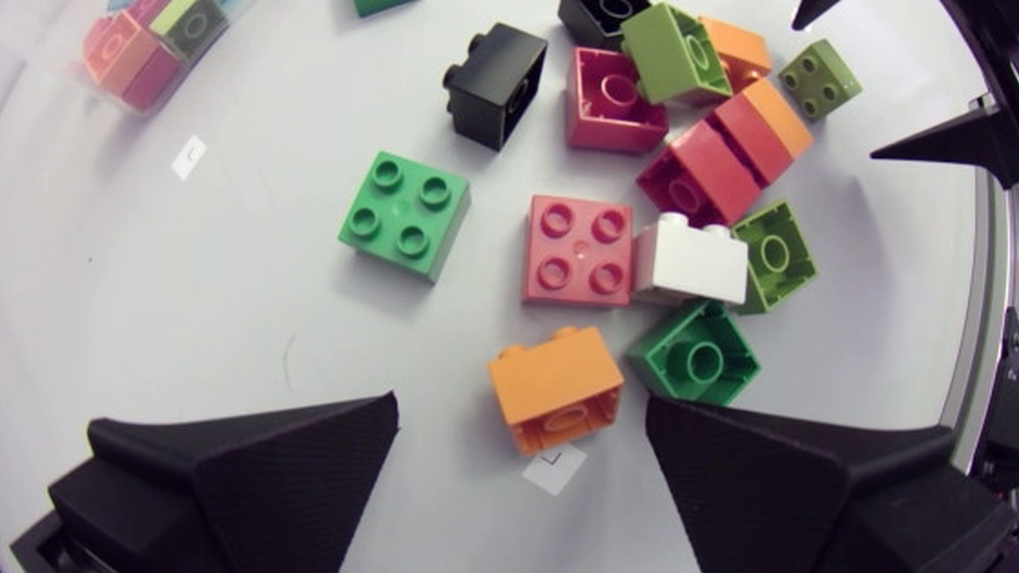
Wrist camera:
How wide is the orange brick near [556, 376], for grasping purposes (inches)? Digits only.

1.2

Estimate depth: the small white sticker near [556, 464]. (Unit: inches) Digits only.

5.2

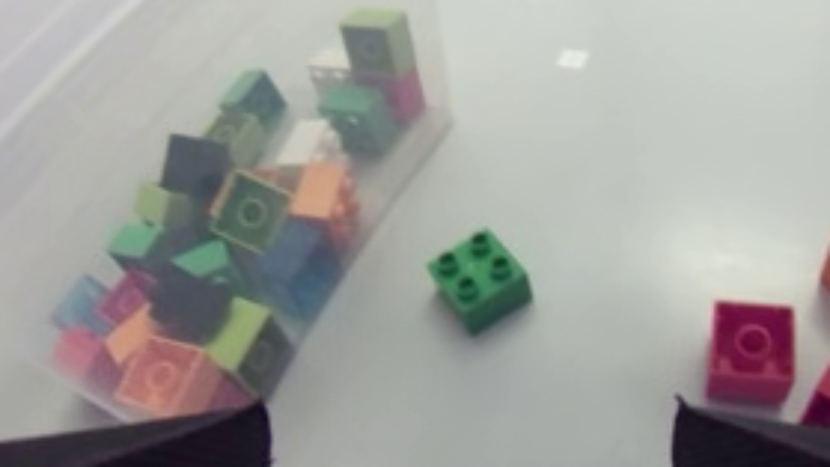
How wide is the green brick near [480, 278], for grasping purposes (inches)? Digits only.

1.3

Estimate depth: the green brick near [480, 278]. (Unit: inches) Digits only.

10.8

